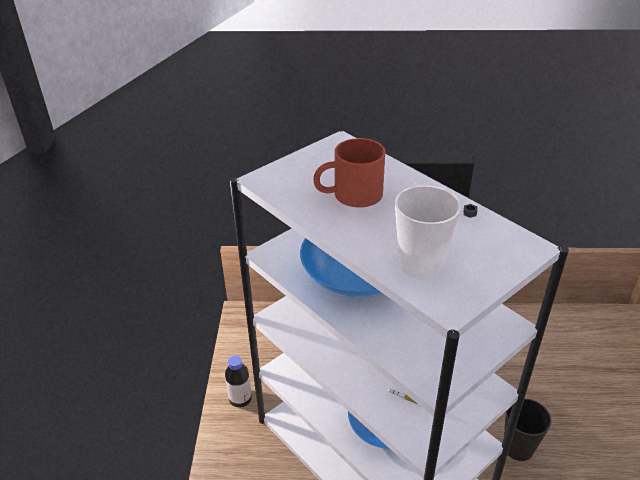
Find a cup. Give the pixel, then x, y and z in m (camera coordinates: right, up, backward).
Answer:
[529,424], at (0.446, -0.393, -1.374)

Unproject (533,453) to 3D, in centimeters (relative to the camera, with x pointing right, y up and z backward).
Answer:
(44.7, -44.7, -134.9)

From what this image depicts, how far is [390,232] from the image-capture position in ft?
3.04

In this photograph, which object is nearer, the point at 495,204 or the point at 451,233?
the point at 451,233

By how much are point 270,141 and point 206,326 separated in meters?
1.58

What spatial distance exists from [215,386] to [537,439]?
2.368 ft

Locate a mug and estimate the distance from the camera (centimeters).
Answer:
(354, 176), 94.0 centimeters

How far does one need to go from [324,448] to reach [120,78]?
152.96 inches

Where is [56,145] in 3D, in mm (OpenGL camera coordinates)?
(-1639, 588, -4010)

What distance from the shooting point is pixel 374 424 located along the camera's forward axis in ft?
3.43

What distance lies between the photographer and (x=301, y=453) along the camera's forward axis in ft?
4.47

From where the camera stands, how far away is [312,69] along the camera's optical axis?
15.834 feet

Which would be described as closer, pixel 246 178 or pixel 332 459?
pixel 246 178

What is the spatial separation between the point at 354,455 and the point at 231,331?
581 mm

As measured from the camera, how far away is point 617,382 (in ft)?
4.97

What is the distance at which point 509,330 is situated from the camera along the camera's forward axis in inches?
38.91

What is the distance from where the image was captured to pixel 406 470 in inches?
45.45

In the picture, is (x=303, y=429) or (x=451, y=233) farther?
(x=303, y=429)

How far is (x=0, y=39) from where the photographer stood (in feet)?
11.43
